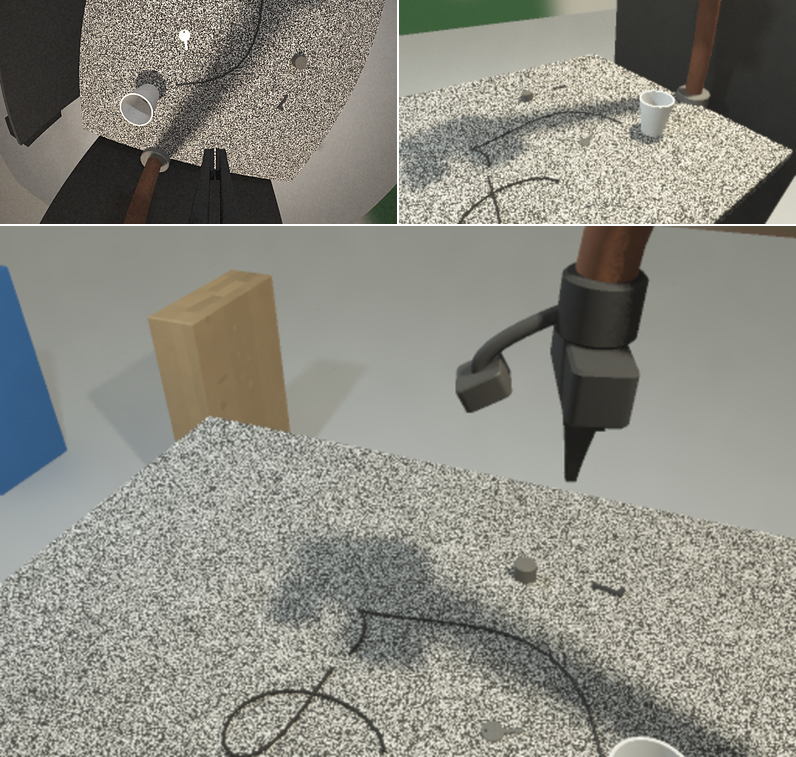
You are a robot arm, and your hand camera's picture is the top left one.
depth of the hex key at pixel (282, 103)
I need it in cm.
38.7 cm.
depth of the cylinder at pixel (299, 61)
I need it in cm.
31.8 cm.
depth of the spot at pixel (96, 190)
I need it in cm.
44.7 cm.
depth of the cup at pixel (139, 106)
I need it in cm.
39.7 cm.
